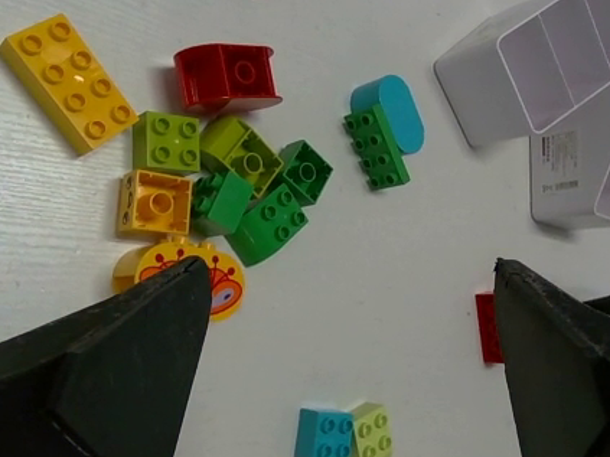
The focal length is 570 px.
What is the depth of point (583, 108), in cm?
59.2
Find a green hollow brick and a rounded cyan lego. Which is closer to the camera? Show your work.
Green hollow brick: pixel (168, 140), depth ≈ 31.4 cm
Rounded cyan lego: pixel (388, 92), depth ≈ 43.1 cm
Depths: 31.4 < 43.1
Closer: green hollow brick
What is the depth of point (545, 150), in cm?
61.8
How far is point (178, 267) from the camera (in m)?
0.134
